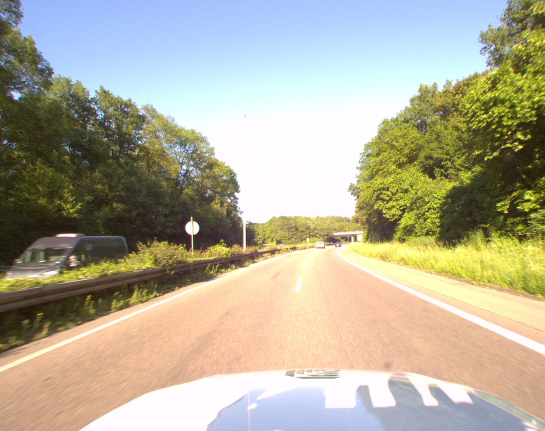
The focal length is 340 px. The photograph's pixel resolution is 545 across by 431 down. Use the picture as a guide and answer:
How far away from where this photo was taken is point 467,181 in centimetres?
2261

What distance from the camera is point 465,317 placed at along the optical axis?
627cm

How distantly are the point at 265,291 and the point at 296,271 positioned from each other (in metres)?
7.51

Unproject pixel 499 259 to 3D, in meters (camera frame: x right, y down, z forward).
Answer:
(8.42, 1.60, 11.56)

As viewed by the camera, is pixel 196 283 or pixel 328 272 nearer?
pixel 196 283

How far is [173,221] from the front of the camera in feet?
162

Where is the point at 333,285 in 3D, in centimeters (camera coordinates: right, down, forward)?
(225, 251, 1191)

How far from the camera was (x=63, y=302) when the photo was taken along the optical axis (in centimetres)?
746

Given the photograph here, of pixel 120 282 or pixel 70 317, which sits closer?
pixel 70 317

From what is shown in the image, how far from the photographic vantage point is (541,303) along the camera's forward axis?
7587mm

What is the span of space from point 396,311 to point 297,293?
3754mm

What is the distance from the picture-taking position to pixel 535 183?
14.2 m

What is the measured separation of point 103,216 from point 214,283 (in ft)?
96.1

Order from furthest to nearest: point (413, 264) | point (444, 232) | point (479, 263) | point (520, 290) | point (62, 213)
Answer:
point (62, 213)
point (444, 232)
point (413, 264)
point (479, 263)
point (520, 290)

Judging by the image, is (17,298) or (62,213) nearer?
(17,298)

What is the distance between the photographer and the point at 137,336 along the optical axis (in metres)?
5.67

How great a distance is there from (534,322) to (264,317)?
17.1 ft

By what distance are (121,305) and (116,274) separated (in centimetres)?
111

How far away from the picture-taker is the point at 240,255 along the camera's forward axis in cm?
2450

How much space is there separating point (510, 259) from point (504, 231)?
6.55 metres

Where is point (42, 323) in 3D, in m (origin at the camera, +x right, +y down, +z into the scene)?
(-4.00, 1.90, 6.29)

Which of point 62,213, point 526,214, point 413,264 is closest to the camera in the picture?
point 526,214

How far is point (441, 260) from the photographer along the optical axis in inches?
646
